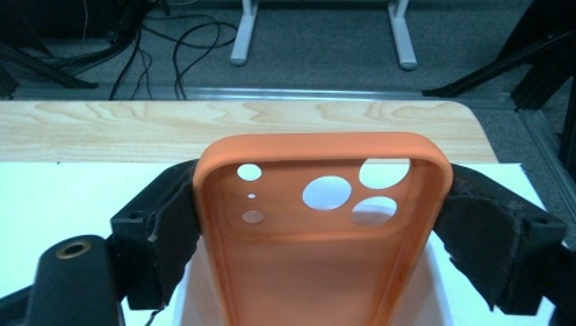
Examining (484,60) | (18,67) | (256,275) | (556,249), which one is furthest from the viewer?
(484,60)

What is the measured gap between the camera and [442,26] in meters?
1.489

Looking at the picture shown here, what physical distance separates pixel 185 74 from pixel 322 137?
1.366 meters

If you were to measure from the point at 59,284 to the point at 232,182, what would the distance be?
4.5 centimetres

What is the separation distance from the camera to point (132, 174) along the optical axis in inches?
9.92

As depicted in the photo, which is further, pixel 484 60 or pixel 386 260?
pixel 484 60

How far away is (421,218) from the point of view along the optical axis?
0.090 m

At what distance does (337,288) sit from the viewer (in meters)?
0.119

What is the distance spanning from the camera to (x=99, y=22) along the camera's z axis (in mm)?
1285

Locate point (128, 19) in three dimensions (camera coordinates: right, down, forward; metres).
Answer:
(-0.761, -0.683, 1.403)

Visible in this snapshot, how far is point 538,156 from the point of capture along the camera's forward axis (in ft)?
3.402

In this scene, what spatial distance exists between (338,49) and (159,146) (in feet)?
4.159

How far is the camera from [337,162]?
0.083m

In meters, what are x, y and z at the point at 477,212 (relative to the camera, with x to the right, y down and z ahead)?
(0.048, 0.013, 0.073)

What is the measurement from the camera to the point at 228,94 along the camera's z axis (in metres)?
1.231

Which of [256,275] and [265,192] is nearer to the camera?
[265,192]

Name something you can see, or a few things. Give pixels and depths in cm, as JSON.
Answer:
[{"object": "orange phone case", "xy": [319, 230], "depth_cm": 9.8}]

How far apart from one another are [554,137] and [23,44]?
2049mm
